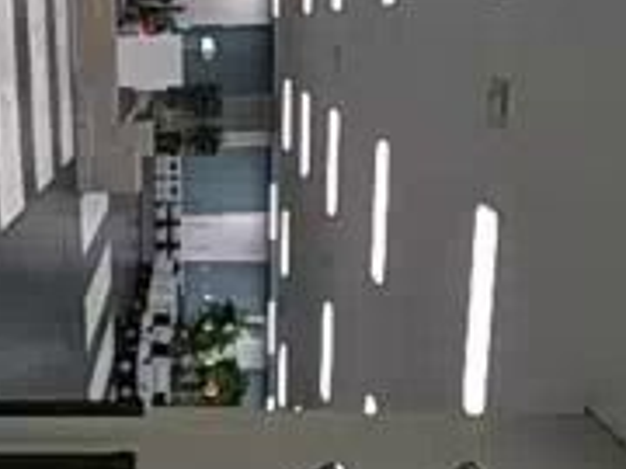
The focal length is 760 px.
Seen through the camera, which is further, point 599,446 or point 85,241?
point 85,241

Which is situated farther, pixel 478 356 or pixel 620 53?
pixel 478 356

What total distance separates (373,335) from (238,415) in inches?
151.22

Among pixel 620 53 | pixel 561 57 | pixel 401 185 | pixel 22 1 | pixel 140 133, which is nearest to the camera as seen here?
pixel 620 53

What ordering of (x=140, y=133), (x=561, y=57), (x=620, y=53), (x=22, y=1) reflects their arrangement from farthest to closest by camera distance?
(x=140, y=133)
(x=22, y=1)
(x=561, y=57)
(x=620, y=53)

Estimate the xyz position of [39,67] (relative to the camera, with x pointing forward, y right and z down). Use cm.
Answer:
(482.7, -184.1, -113.2)

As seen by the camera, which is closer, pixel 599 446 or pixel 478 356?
pixel 599 446

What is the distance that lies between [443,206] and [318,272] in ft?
14.745

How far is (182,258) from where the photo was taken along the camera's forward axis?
13.653m

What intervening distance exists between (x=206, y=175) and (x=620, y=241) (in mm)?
10940

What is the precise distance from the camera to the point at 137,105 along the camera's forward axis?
9205 mm

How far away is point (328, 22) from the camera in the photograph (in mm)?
8874

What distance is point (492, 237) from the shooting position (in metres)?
4.347

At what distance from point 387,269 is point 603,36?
3557 millimetres

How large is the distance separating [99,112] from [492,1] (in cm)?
384.1

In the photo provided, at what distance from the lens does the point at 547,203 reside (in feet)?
12.231

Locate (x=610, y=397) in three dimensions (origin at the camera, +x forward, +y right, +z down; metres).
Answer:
(3.267, 1.117, 0.625)

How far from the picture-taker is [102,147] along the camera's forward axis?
6.773 metres

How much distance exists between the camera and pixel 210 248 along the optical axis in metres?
13.630

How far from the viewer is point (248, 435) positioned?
3.077 metres

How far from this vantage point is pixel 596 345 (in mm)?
3346

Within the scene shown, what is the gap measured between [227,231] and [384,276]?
24.033ft

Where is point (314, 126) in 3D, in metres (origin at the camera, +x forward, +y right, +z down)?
(10.107, -0.010, -1.429)
